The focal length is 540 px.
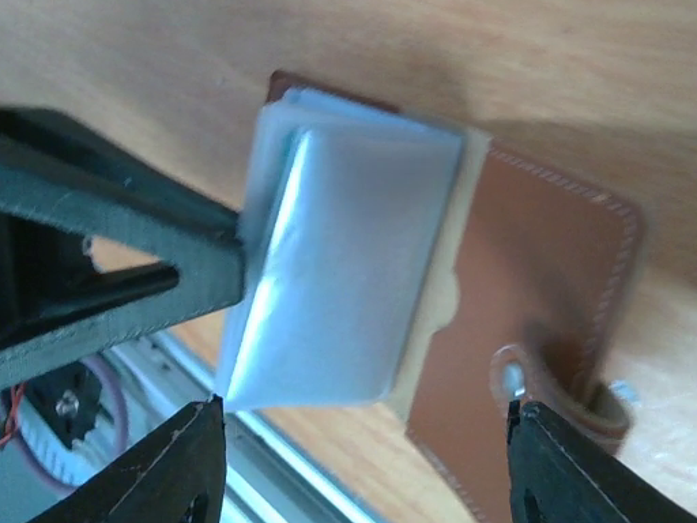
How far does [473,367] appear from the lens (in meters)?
0.17

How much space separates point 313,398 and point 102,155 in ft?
0.31

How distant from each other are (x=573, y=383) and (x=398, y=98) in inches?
4.15

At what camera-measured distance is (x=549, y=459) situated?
3.01 inches

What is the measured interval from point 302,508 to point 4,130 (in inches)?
7.46

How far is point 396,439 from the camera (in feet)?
0.66

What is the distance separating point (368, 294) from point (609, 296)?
2.69 inches

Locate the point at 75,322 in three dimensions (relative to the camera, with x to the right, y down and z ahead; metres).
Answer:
(-0.064, 0.014, 0.127)

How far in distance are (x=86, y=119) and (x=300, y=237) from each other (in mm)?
211

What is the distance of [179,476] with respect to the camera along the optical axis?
78mm

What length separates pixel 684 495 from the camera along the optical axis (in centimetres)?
14.6

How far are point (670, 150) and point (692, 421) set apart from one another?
0.238 ft

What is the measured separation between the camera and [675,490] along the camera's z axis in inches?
5.78

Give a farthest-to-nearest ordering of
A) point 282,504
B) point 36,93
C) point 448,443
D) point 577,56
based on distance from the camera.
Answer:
point 36,93, point 282,504, point 448,443, point 577,56

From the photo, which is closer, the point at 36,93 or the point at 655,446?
the point at 655,446

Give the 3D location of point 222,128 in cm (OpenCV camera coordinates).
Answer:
(-5.5, -5.8, 23.1)

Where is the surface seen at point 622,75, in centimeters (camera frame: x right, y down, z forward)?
(7.4, -5.0, 13.9)

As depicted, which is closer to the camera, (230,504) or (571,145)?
(571,145)

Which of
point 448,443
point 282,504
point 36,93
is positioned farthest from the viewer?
point 36,93

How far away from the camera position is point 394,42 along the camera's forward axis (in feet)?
0.58

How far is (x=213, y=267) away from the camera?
0.424ft

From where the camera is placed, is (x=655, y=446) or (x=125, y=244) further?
(x=655, y=446)

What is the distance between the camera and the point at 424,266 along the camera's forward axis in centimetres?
17.3
